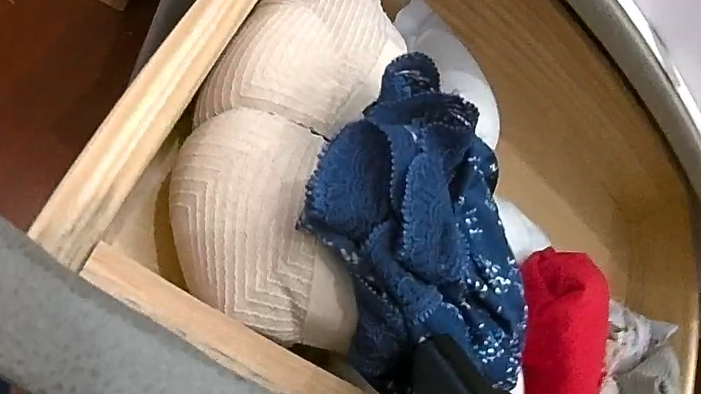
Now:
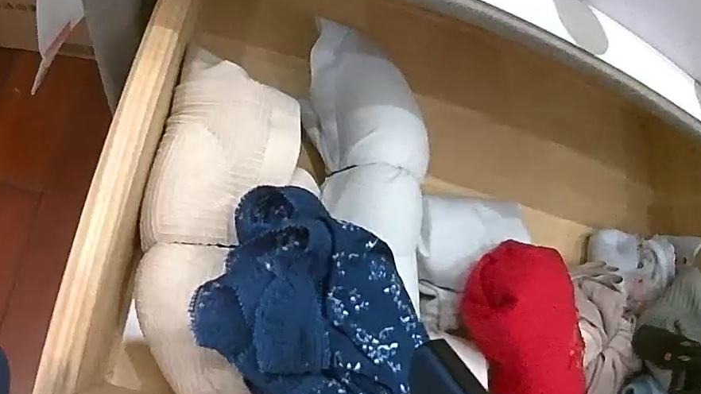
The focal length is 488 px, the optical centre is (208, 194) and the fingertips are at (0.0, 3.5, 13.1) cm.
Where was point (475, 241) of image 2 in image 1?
[520, 242]
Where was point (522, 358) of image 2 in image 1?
[567, 358]
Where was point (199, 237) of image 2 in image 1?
[294, 111]
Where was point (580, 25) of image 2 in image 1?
[663, 59]
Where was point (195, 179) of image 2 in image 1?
[297, 53]
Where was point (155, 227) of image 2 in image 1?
[235, 91]
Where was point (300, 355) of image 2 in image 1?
[441, 251]
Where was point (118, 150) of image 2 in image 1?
out of view
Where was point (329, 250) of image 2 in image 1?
[465, 152]
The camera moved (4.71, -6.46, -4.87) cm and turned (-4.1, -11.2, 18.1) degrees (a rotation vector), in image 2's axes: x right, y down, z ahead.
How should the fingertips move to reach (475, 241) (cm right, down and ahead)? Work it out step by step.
Match in image 1: (520, 242)
Lens distortion: too large to triangulate
Estimated depth ≈ 21.1 cm
Right of the camera ≈ 13.0 cm
Down from the camera ≈ 2.2 cm
Offset = (right, down, depth) − fingertips = (13.0, 2.2, 21.1) − (0.0, 3.5, 13.1) = (13.0, -1.3, 8.0) cm
Between the fingers? no
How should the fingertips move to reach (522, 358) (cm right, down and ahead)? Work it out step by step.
Match in image 1: (567, 358)
Lens distortion: too large to triangulate
Estimated depth ≈ 16.5 cm
Right of the camera ≈ 13.1 cm
Down from the camera ≈ 6.9 cm
Offset = (right, down, depth) − fingertips = (13.1, 6.9, 16.5) − (0.0, 3.5, 13.1) = (13.1, 3.4, 3.4) cm
Between the fingers? no
